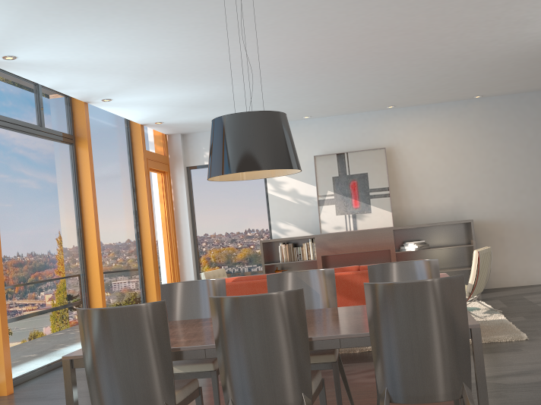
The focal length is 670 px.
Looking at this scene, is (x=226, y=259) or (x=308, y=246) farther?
(x=226, y=259)

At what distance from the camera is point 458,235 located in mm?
10899

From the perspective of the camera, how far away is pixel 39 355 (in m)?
7.27

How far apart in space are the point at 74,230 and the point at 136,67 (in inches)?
92.5

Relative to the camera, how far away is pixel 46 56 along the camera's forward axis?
21.4 ft

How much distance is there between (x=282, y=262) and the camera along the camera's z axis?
10861 mm

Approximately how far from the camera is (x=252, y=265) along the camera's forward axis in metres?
11.7

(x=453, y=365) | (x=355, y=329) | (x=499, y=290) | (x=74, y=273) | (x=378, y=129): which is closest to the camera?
(x=453, y=365)

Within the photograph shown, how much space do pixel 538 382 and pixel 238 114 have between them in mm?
2891

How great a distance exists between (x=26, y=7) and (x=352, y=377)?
3.88 m

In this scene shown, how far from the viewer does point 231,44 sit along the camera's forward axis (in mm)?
6673

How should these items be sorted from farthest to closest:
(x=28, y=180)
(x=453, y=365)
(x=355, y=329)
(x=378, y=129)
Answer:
(x=378, y=129) > (x=28, y=180) > (x=355, y=329) > (x=453, y=365)

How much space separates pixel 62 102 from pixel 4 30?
2.80 meters

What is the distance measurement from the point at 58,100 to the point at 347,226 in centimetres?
496

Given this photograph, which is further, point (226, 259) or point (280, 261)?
point (226, 259)

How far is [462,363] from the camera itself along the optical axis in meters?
3.12

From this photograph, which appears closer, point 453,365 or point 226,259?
point 453,365

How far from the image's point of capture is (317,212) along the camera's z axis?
11463mm

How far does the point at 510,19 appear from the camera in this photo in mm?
6675

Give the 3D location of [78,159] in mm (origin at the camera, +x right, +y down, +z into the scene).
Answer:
(-2419, -541, 8603)

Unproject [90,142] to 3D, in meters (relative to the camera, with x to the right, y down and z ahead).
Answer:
(-2.29, -0.77, 8.68)

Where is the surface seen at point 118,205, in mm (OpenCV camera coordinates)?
(-2200, 40, 9827)

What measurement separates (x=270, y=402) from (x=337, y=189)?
319 inches
